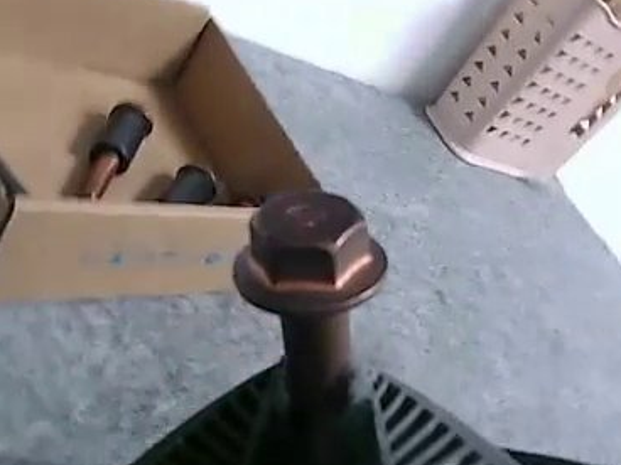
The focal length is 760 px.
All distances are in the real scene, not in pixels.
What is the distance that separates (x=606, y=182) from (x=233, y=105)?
655 millimetres

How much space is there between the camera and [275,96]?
48.9cm

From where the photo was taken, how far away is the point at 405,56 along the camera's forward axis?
0.633m

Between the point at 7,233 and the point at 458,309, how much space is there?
10.67 inches

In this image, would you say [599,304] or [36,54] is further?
[599,304]

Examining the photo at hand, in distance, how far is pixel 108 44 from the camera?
1.276 feet

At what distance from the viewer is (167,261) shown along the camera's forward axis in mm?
292

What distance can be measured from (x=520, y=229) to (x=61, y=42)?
1.168ft

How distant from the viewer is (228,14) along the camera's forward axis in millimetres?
532

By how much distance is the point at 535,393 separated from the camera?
0.425 meters

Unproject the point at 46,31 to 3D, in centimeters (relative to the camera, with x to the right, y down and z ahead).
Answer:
(-12.3, -9.3, 36.8)

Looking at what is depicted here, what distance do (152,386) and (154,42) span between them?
205 millimetres

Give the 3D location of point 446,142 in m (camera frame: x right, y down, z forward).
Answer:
(0.110, -0.073, 0.615)

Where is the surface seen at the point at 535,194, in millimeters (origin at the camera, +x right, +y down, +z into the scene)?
(196, -33, 656)

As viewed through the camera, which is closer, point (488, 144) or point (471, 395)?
point (471, 395)

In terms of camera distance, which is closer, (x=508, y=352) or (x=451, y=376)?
(x=451, y=376)

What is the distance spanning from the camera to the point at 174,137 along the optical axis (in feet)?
1.293

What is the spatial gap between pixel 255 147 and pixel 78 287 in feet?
0.464

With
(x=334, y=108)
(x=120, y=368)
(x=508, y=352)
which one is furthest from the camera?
(x=334, y=108)

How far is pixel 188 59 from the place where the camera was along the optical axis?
1.398ft

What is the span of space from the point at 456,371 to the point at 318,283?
30.2 centimetres

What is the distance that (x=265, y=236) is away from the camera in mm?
106

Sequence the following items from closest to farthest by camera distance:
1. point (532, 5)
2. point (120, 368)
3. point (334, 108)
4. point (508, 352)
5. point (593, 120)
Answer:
1. point (120, 368)
2. point (508, 352)
3. point (334, 108)
4. point (532, 5)
5. point (593, 120)
